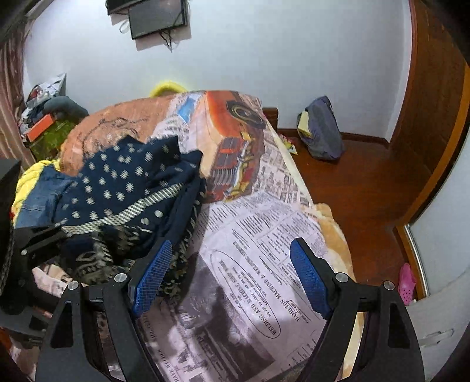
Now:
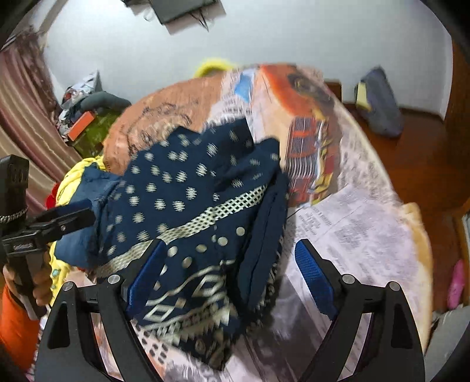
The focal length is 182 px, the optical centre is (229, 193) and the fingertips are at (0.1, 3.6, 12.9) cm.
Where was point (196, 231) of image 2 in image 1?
[130, 215]
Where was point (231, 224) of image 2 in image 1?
[153, 209]
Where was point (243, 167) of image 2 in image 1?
[169, 172]
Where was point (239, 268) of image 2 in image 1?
[155, 241]
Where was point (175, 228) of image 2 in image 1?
[117, 213]
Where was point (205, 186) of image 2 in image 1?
[140, 183]
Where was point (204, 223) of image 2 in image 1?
[136, 209]
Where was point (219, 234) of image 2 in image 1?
[144, 216]
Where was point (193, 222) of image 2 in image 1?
[129, 208]
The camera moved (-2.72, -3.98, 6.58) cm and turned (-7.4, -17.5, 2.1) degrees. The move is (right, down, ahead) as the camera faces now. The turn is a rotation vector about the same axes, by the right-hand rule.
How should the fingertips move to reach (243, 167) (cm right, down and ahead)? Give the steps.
Same point in image 1: (169, 172)
Lens distortion: too large to triangulate
Depth ≈ 19.0 cm
Right of the camera = (x - centre x) * depth / focal length = (243 - 229) * 19.0 / 182 = 1.5 cm
Down from the camera = (y - centre y) * depth / focal length = (167 - 193) * 19.0 / 182 = -2.7 cm
From the fingertips = (right, down, depth) - fingertips = (1.5, -2.7, 19.0) - (0.1, 3.6, 12.9) = (1.4, -6.3, 6.1) cm
Between the fingers? no
